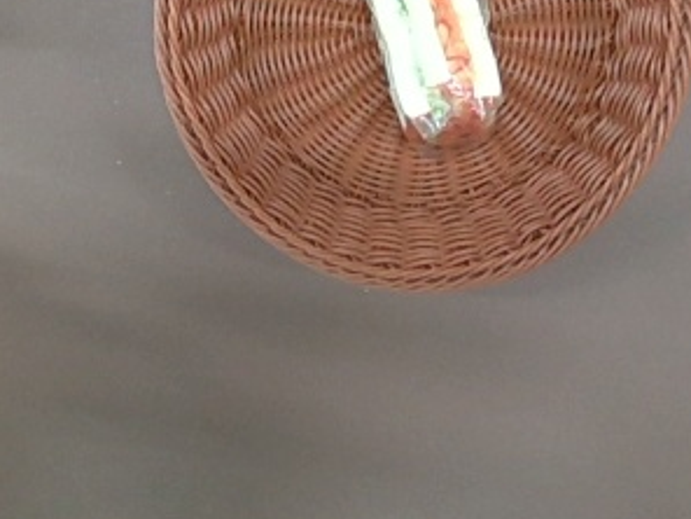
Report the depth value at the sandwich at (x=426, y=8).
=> The depth is 44.3 centimeters.
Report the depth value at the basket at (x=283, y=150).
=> The depth is 55.5 centimeters.
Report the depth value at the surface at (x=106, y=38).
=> The depth is 55.5 centimeters.
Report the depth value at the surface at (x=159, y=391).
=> The depth is 62.5 centimeters.
